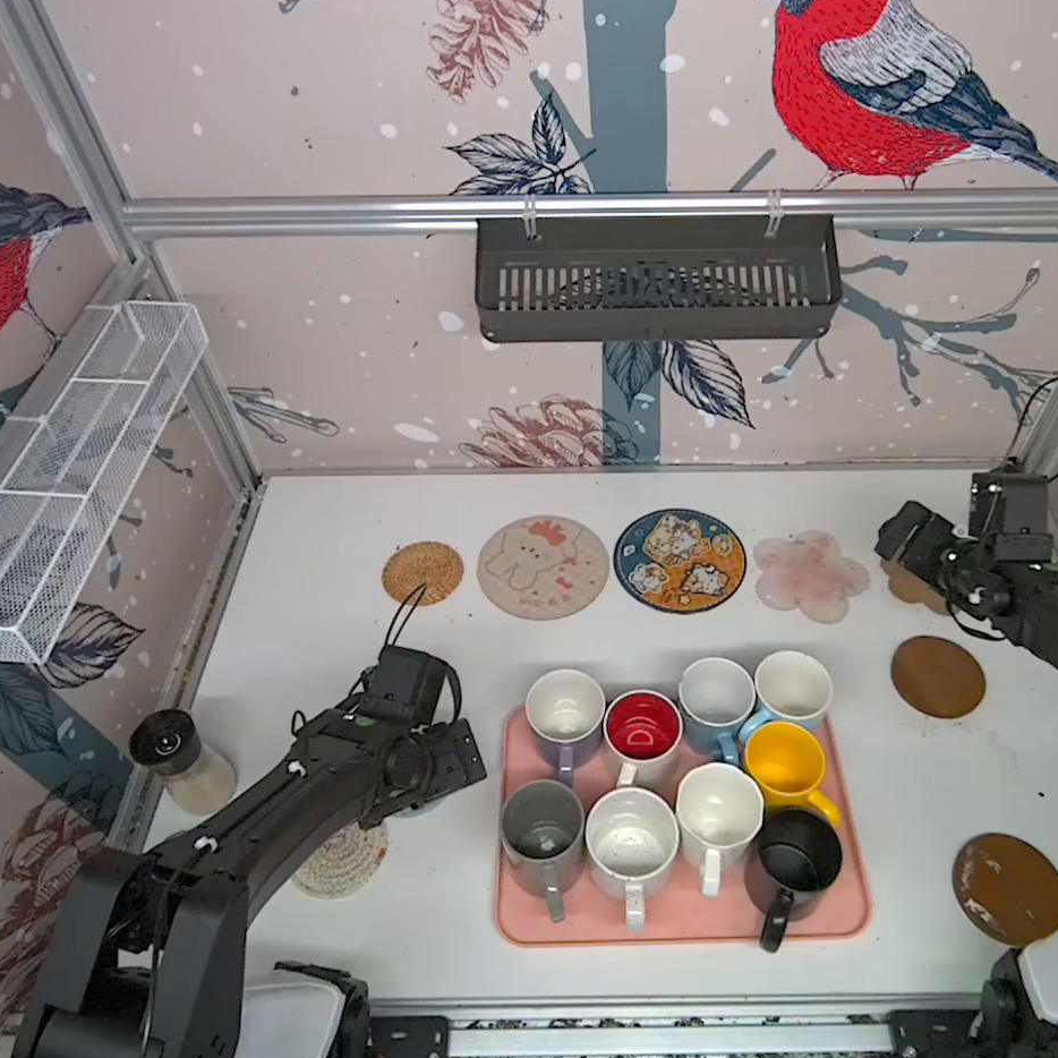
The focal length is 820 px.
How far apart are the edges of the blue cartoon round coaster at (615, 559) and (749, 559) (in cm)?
18.2
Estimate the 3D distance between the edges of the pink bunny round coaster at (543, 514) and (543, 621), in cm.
16.6
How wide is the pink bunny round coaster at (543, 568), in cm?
17.7
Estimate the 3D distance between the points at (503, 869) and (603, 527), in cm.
49.1
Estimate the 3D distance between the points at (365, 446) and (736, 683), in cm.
68.7
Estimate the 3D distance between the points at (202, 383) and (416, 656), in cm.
62.8
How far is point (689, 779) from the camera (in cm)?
80.6
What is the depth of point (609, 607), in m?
1.079
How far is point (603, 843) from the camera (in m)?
0.867
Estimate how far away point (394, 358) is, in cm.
113.3
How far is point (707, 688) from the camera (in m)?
0.917
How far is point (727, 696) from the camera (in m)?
0.918
